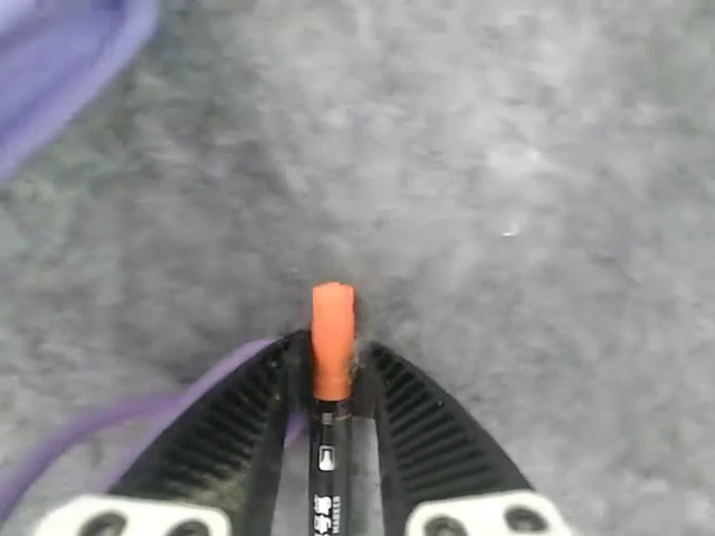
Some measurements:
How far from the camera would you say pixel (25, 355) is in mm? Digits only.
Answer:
123
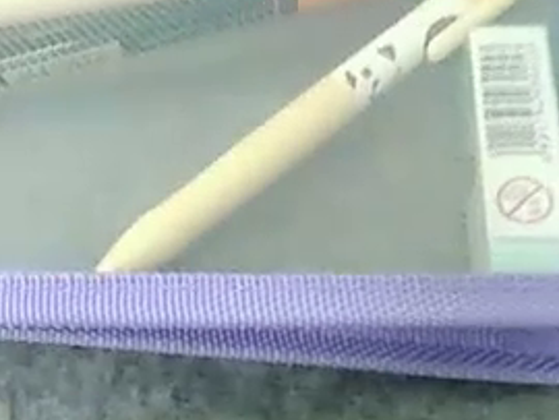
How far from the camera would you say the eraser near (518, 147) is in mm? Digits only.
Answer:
197
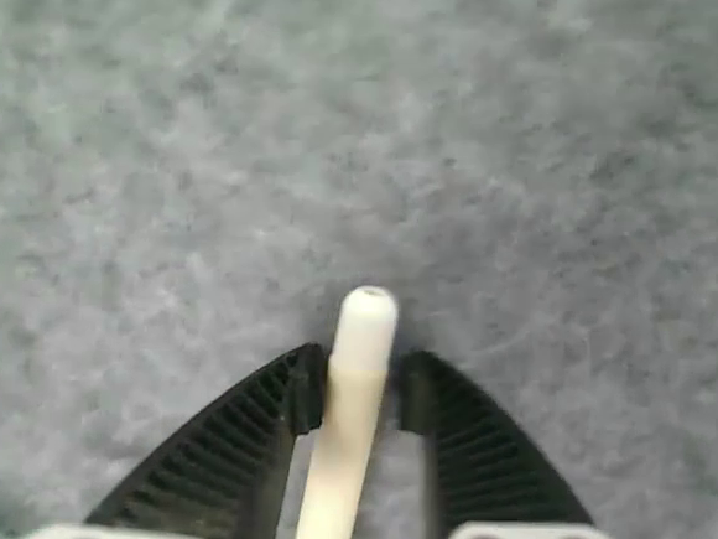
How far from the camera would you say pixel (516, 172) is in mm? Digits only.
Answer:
113
